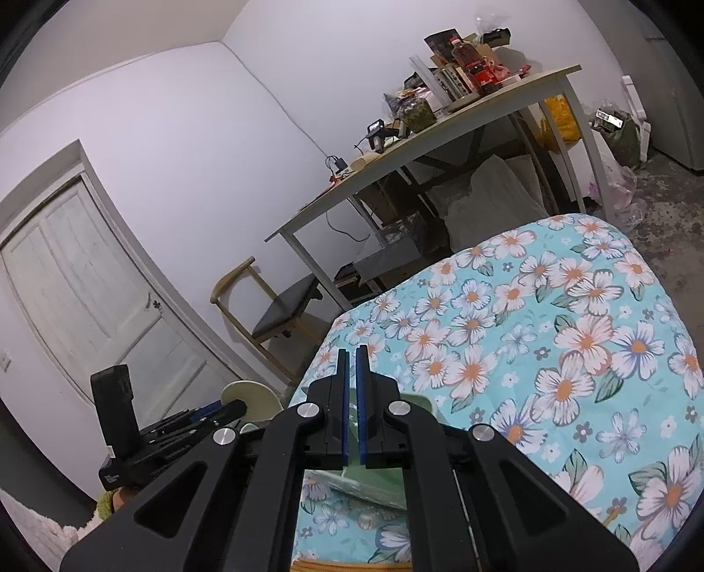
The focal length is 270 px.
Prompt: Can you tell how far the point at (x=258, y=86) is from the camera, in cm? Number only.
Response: 183

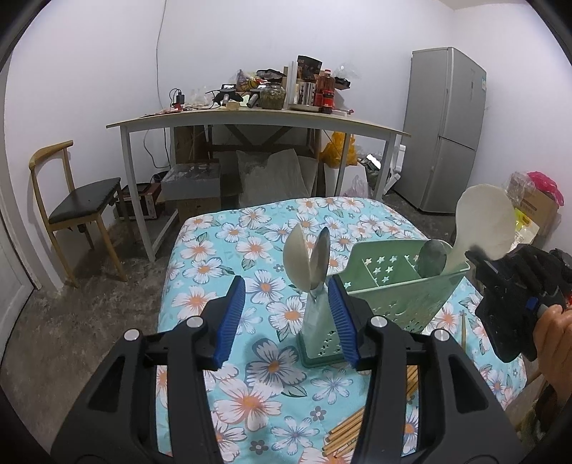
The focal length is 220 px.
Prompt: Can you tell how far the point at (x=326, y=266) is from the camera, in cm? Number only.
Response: 16

